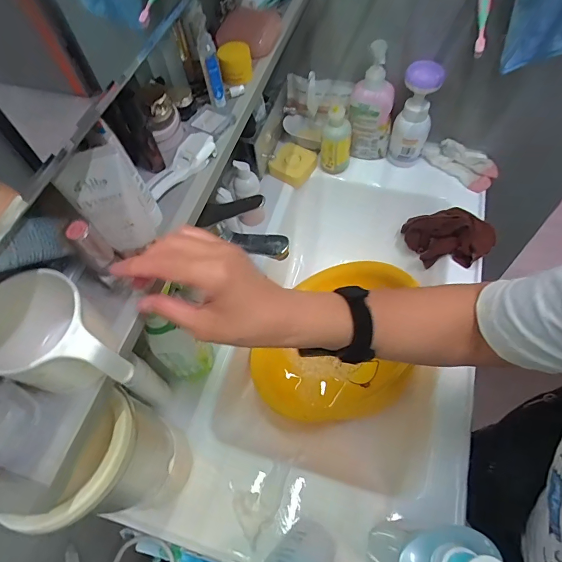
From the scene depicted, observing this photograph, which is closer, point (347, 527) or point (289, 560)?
point (289, 560)

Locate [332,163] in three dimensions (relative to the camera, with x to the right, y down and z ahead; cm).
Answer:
(10.6, -24.0, 80.3)

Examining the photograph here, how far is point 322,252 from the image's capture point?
0.87 m

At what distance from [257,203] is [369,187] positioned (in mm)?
354

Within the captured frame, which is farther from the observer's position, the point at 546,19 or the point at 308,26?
the point at 308,26

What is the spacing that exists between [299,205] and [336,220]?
86mm

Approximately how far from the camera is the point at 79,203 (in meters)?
0.29

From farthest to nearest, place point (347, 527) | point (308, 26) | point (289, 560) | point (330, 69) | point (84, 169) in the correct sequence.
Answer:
point (330, 69) → point (308, 26) → point (347, 527) → point (289, 560) → point (84, 169)

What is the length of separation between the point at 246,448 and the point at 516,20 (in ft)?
2.31

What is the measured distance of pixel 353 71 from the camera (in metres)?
0.89

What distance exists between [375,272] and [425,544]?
456 millimetres

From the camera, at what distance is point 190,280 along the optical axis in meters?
0.29

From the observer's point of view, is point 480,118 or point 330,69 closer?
point 480,118

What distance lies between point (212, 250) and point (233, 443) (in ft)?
1.26

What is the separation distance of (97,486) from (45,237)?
209 mm

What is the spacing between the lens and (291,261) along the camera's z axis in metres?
0.89

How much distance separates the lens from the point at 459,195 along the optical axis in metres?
0.81

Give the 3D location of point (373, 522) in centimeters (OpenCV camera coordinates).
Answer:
(12.0, 31.2, 51.1)

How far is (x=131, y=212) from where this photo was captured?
0.31 meters

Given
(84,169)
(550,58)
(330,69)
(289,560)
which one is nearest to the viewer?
(84,169)

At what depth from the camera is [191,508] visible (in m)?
0.55

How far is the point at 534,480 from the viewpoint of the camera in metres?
0.41

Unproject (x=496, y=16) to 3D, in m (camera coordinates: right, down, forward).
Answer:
(0.306, -0.375, 0.560)
